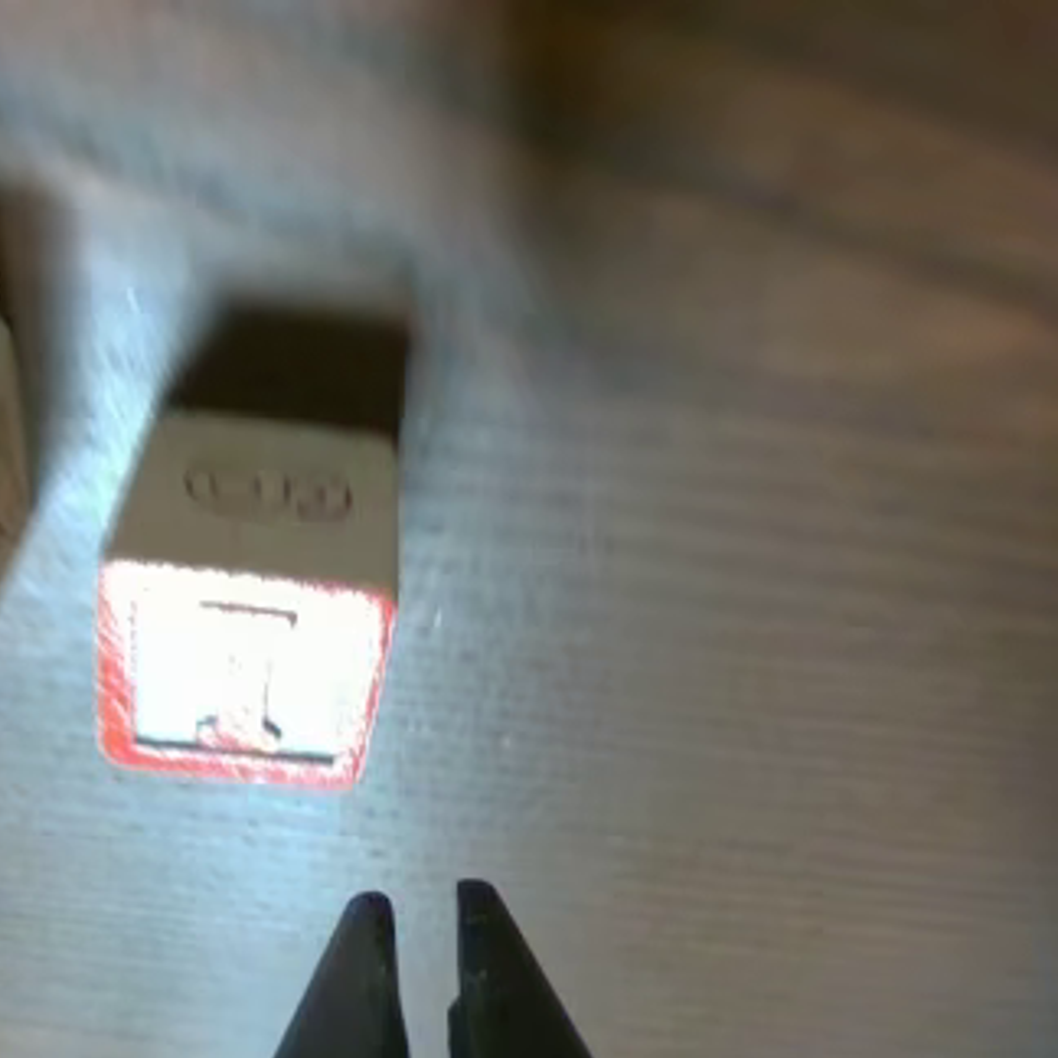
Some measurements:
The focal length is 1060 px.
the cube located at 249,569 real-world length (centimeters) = 4
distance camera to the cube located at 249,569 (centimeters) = 10
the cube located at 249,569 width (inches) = 1
